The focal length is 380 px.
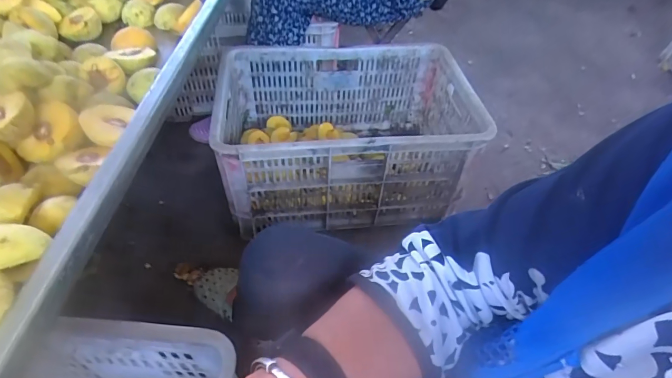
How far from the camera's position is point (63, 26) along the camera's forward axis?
24.89 inches

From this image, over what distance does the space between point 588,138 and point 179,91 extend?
3.833 feet

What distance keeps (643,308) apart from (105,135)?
50.5 cm

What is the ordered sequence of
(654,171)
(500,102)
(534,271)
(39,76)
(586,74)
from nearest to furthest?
(654,171), (534,271), (39,76), (500,102), (586,74)

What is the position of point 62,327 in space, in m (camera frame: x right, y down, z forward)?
(-0.309, 0.157, 0.433)

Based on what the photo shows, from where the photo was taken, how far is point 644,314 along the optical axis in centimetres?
16.4

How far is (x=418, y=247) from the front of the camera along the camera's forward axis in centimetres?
30.5

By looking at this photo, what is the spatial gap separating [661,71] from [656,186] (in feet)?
5.379

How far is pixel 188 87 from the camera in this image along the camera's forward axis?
102.6cm

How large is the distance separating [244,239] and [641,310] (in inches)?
29.48

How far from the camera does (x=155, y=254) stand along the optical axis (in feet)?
2.739

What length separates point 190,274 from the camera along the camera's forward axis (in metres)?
0.776

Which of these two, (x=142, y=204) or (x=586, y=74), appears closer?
(x=142, y=204)

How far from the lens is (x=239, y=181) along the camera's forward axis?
722 millimetres

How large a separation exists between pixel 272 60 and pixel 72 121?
19.37 inches

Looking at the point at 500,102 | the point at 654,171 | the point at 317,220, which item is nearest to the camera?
the point at 654,171

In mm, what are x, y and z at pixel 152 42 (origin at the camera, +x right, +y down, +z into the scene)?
(-295, -235, 615)

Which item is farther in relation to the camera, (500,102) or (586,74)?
(586,74)

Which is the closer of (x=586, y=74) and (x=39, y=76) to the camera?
(x=39, y=76)

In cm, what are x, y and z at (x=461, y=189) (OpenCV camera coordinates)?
(26.4, 0.2, 80.6)

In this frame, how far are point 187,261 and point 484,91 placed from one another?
1028mm

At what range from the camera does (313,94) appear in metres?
0.933

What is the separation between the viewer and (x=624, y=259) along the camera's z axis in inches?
7.02
